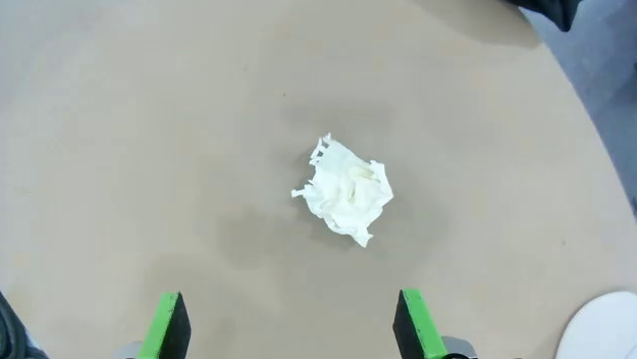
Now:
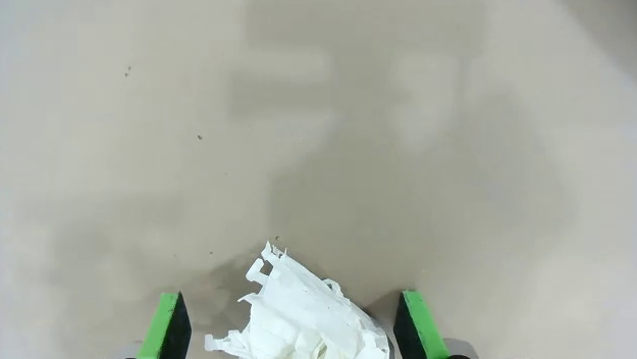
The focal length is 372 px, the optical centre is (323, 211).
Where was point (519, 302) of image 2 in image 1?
[454, 163]
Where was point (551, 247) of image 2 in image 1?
[461, 129]
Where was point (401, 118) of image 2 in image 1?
[372, 76]
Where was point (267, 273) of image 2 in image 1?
[320, 157]
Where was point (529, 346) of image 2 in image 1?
[473, 195]
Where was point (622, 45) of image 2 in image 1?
[472, 27]
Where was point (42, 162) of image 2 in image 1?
[189, 117]
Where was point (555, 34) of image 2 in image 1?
[434, 31]
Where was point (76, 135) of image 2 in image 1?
[216, 99]
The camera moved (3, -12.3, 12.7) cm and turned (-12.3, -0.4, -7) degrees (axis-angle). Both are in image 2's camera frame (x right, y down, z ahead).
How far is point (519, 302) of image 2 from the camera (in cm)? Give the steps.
Same point in image 1: (454, 163)
Lens distortion: too large to triangulate
Estimated depth ≈ 14.1 cm
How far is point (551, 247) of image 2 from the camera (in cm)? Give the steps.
Same point in image 1: (461, 129)
Lens distortion: too large to triangulate
Estimated depth ≈ 13.1 cm
